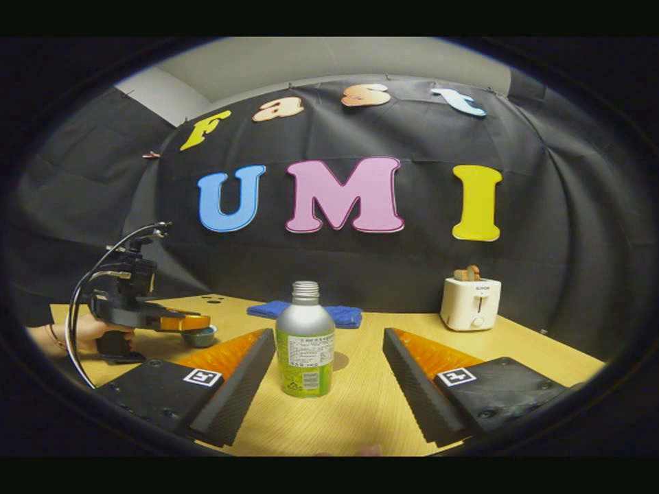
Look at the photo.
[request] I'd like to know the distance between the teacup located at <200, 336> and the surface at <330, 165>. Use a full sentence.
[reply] A string stretched from the teacup located at <200, 336> to the surface at <330, 165> would measure 656 millimetres.
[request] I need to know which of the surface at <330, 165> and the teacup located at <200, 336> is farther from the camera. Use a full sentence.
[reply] Between the surface at <330, 165> and the teacup located at <200, 336>, the greater distance from the camera belongs to the surface at <330, 165>.
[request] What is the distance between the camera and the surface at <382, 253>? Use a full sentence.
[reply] The surface at <382, 253> lies at roughly 621 millimetres from the camera.
